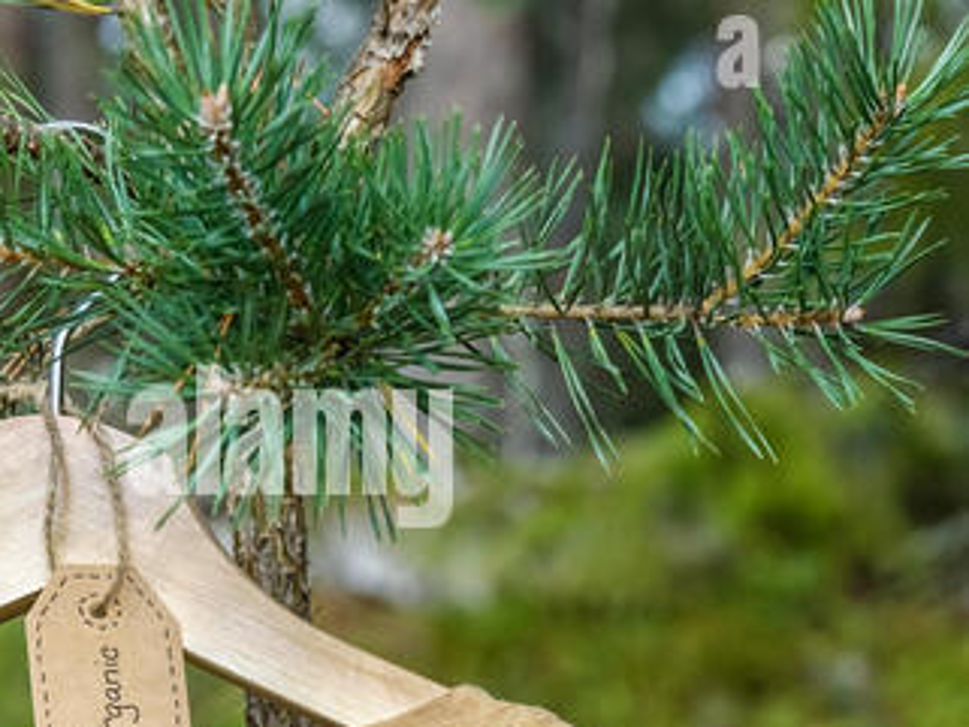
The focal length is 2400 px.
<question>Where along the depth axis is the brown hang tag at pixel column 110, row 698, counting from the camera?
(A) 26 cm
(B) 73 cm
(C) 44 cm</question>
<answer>B</answer>
